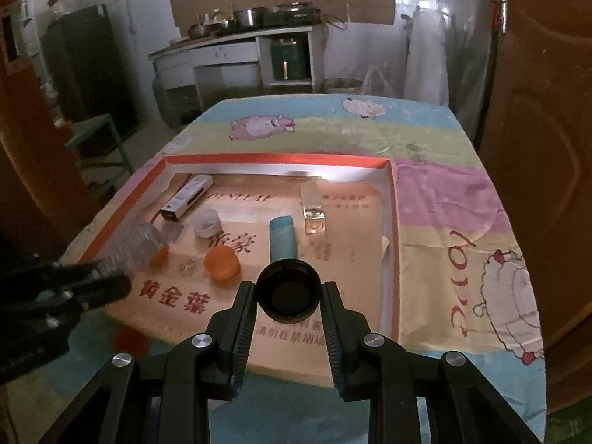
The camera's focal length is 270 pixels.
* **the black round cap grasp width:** 31 millimeters
